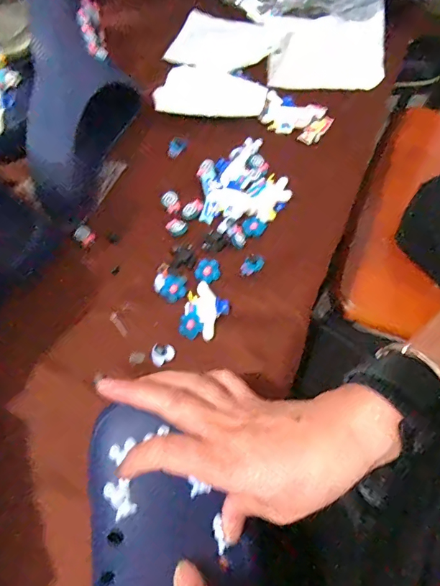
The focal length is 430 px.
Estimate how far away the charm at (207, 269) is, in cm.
44.0
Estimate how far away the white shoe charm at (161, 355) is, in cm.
41.4
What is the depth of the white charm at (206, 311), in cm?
42.6
